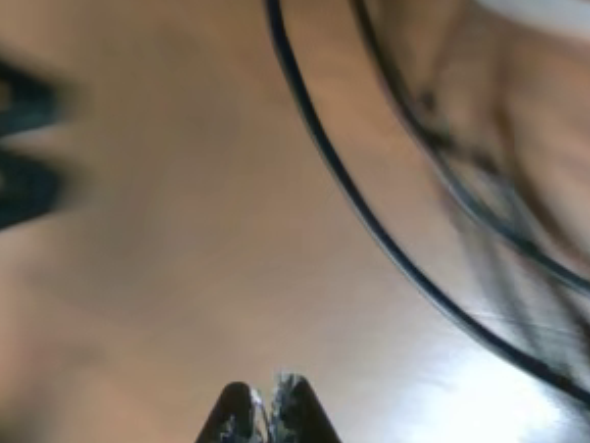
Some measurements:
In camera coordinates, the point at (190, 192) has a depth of 32.6 centimetres.
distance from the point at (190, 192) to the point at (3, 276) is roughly 23.4 centimetres
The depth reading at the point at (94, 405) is 39.8 centimetres.
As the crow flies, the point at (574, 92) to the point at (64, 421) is 36.5 centimetres.
